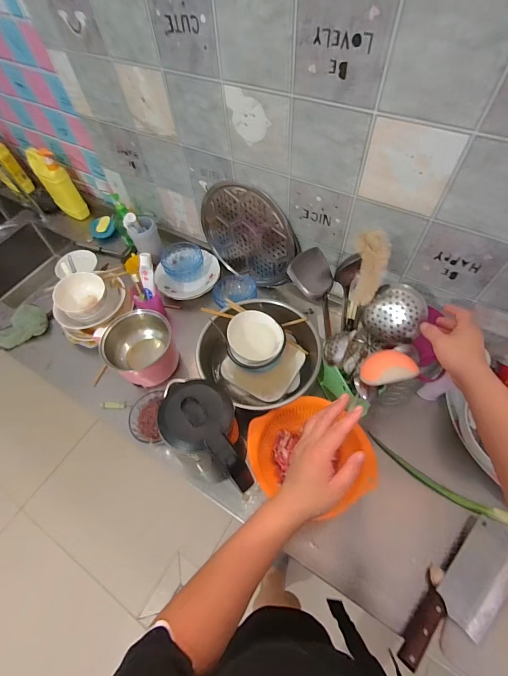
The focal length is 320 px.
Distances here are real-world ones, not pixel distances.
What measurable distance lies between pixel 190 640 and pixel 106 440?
1485 millimetres

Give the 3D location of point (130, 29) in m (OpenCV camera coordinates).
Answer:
(-0.249, -0.622, 0.641)

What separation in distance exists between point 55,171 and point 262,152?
0.813m

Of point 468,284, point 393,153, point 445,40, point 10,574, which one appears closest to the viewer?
point 445,40

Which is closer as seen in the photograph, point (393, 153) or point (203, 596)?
point (203, 596)

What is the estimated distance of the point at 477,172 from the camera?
50.5 centimetres

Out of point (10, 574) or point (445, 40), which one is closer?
point (445, 40)

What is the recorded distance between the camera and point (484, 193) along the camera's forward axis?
1.713 feet

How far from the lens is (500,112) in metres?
0.437

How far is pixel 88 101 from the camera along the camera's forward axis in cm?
86.8

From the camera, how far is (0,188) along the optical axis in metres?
1.484

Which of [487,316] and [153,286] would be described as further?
[153,286]

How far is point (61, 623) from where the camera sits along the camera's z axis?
1444mm

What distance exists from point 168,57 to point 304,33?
31.1 cm

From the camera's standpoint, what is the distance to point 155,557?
1584mm

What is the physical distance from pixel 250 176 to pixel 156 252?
17.20 inches

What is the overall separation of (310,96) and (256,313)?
422 mm

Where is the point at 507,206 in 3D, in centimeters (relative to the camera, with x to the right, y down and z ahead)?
(41.3, -21.5, 51.8)

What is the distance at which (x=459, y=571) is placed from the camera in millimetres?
601

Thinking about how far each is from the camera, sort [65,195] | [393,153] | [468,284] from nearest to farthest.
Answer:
[393,153] < [468,284] < [65,195]

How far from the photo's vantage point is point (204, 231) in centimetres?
99.1

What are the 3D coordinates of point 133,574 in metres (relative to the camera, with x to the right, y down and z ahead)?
(-0.602, 1.177, 1.585)
